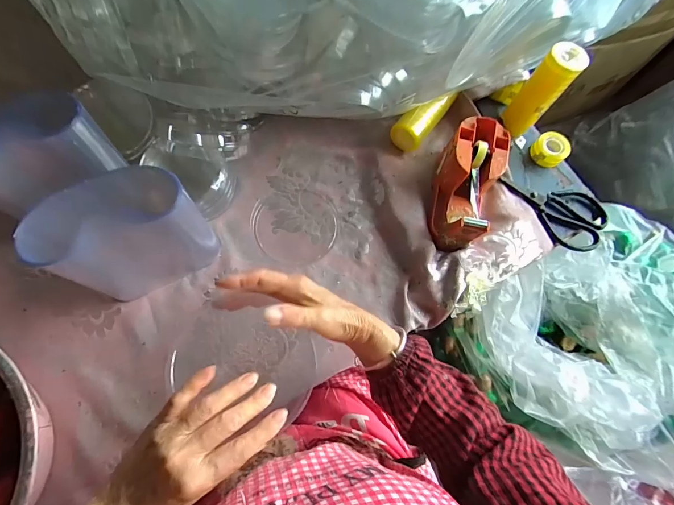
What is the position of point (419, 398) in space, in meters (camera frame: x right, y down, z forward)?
(0.076, 0.136, 0.310)

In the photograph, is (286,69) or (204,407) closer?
(204,407)

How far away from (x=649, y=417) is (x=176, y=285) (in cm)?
69.8

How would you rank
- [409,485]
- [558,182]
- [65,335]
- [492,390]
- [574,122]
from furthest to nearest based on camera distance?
[574,122] → [492,390] → [558,182] → [65,335] → [409,485]

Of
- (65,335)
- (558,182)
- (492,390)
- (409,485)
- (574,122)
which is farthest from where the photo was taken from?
(574,122)

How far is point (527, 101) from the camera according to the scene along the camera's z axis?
21.38 inches

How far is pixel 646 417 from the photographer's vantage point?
19.25 inches

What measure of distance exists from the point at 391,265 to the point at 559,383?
1.068 ft

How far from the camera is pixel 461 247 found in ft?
1.565

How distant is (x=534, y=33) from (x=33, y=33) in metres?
0.823

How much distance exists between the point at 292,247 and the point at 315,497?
316 millimetres

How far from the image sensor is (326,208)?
0.510m

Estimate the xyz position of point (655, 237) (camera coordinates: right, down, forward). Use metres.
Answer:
(0.667, -0.030, 0.733)

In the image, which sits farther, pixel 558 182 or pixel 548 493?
pixel 558 182

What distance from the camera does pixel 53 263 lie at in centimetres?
31.1

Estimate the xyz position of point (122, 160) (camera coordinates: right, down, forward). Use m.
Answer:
(-0.279, -0.118, 0.432)

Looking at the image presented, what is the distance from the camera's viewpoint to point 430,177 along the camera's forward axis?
0.537m

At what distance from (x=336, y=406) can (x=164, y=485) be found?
0.894ft

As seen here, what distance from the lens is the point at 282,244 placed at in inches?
19.15

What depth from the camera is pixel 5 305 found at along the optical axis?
1.407ft

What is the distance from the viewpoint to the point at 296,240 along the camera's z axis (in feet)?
1.609

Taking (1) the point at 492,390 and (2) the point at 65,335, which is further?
(1) the point at 492,390

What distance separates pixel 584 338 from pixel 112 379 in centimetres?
82.1
